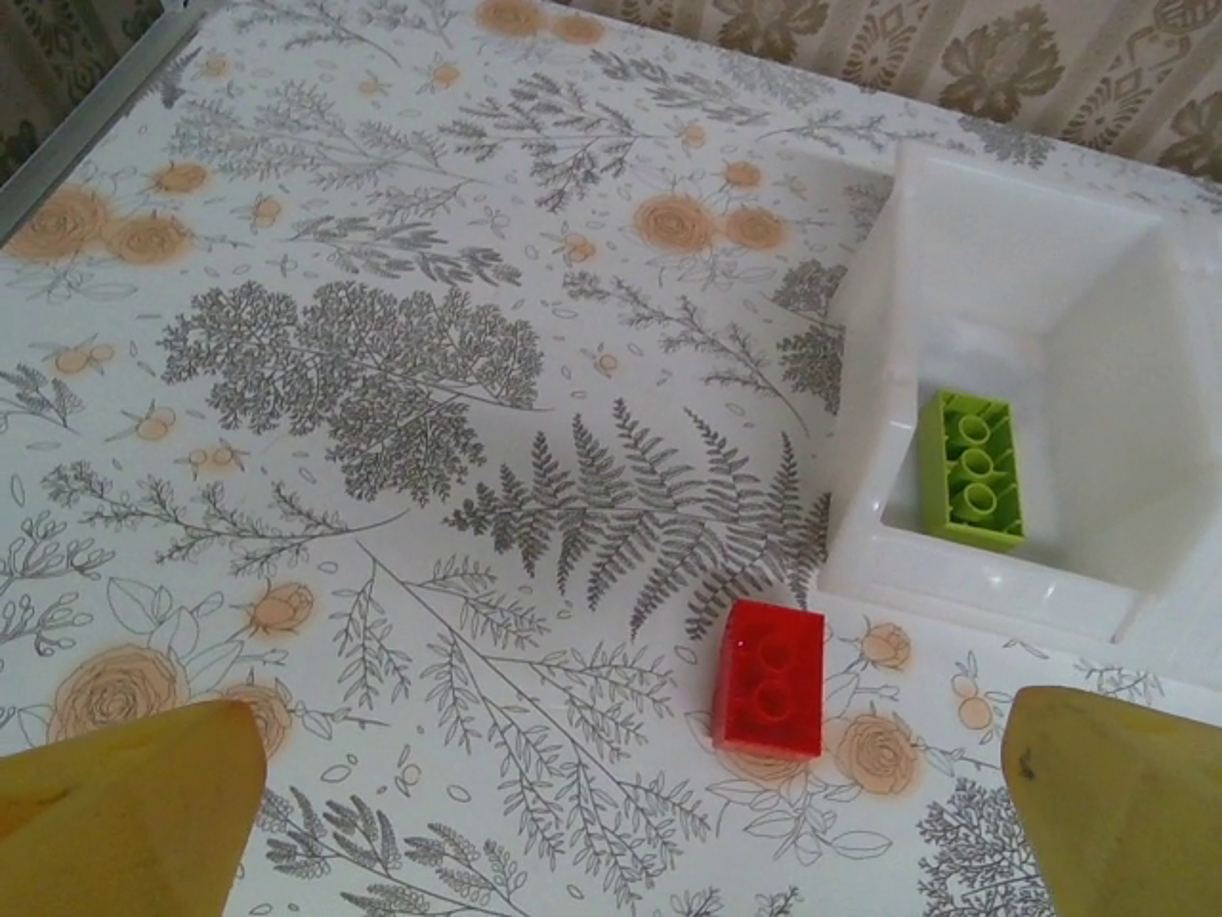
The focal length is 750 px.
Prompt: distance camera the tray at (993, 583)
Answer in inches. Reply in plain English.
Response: The estimated depth of the tray at (993, 583) from the camera is 10.0 inches.

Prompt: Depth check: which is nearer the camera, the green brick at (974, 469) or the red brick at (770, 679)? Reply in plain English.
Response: Between the red brick at (770, 679) and the green brick at (974, 469), the nearer to the camera turns out to be the red brick.

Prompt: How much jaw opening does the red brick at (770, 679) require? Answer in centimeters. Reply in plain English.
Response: Measured across, the red brick at (770, 679) comes to 3.6 centimeters.

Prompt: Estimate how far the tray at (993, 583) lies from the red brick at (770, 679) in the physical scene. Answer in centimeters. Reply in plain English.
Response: The distance of the red brick at (770, 679) from the tray at (993, 583) is about 8.4 centimeters.

